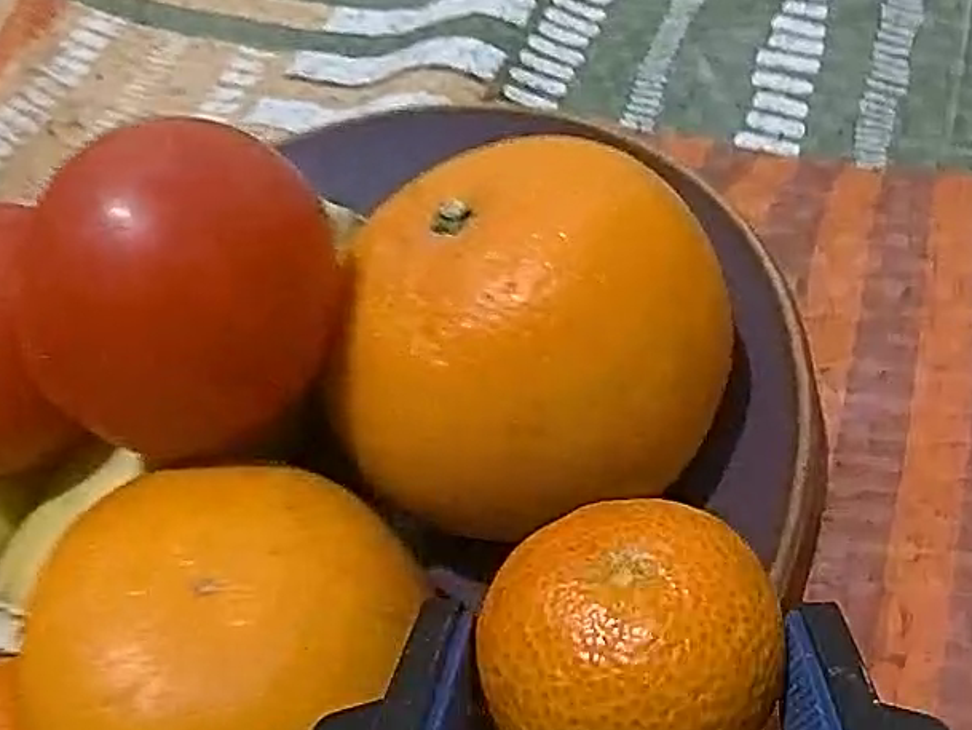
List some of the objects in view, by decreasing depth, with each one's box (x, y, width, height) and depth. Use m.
1. large orange fruit: [329, 134, 404, 408]; 0.135 m
2. red tomato: [16, 117, 327, 348]; 0.116 m

